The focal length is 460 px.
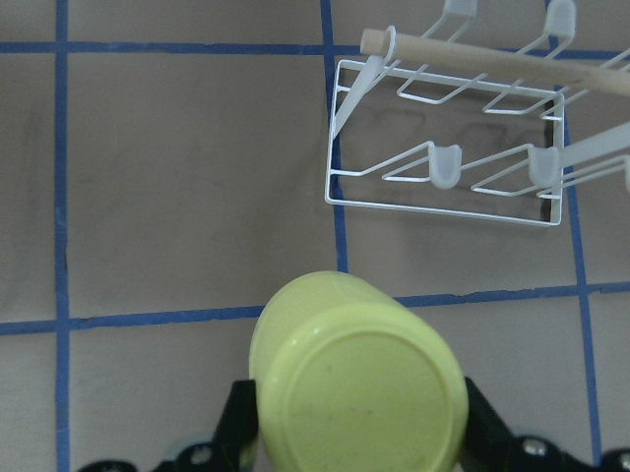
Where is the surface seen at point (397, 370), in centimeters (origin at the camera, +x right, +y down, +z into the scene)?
(2.3, 3.8, 12.9)

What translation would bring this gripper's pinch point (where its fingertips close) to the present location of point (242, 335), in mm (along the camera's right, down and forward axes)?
(-77, 30, 241)

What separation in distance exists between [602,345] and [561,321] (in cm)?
5.0

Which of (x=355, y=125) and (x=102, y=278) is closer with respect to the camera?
(x=102, y=278)

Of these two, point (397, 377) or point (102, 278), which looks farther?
point (102, 278)

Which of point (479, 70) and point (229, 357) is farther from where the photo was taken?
point (229, 357)

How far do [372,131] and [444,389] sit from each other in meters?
0.33

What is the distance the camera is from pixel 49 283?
0.38m

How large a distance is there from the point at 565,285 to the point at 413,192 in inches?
6.99

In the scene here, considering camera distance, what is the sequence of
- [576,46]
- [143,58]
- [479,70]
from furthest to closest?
[576,46]
[143,58]
[479,70]

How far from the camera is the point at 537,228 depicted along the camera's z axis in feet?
1.47

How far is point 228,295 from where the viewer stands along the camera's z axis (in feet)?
1.32

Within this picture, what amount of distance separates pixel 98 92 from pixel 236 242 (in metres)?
0.18

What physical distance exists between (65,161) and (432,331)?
371mm

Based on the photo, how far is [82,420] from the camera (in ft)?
1.24

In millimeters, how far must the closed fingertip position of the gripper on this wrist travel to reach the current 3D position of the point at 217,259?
266

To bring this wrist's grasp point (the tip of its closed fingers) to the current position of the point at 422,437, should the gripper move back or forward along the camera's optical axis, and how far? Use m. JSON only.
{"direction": "back", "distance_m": 0.032}

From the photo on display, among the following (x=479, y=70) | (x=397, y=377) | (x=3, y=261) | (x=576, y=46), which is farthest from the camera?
(x=576, y=46)

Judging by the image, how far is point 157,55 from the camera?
1.347 ft

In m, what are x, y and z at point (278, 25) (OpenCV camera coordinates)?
(-0.036, -0.197, 0.428)

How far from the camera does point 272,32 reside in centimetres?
42.6

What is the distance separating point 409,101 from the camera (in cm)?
43.8

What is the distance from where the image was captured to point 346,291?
15.2 cm

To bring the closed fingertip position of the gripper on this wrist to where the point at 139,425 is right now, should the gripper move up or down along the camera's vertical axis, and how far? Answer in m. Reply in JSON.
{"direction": "down", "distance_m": 0.102}

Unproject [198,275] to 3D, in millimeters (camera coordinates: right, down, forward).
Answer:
(-104, 35, 400)

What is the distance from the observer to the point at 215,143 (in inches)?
16.19

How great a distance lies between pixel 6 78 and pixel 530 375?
544 mm
